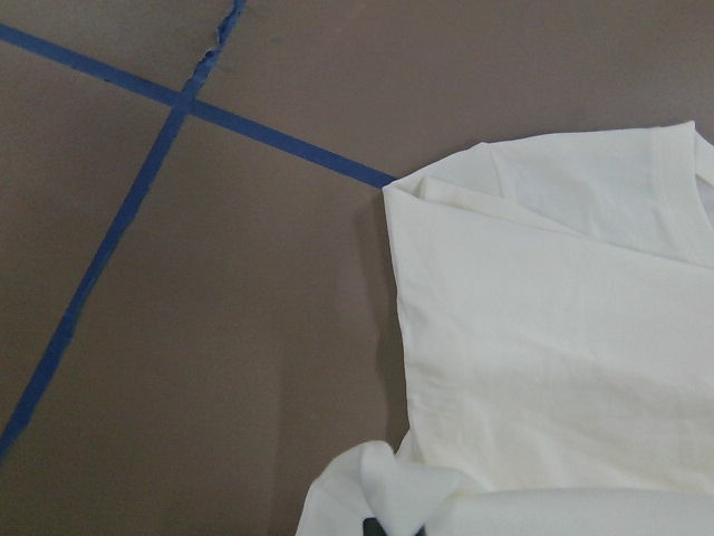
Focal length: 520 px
The distance from the camera to point (489,216) is 12 in.
By my estimate, point (391,136) is 12 in from the camera.
Seen from the camera, point (682,386) lies at a depth of 11 in.
